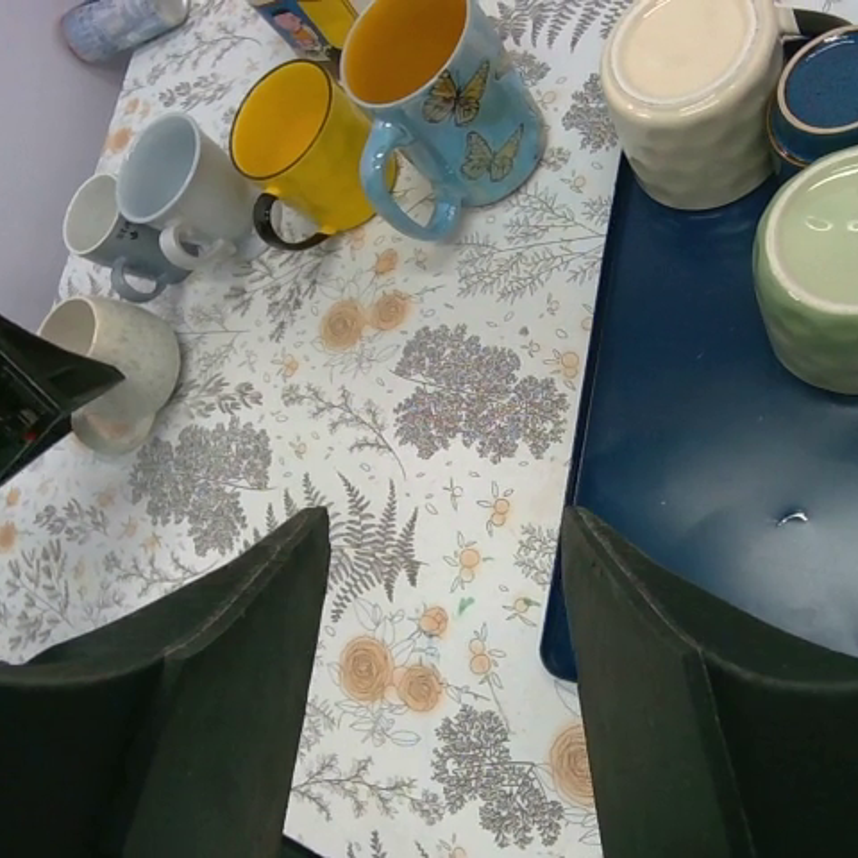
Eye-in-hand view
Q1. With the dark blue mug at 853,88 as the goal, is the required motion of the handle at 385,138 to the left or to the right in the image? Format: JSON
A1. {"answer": "right"}

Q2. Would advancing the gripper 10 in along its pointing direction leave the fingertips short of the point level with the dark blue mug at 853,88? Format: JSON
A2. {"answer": false}

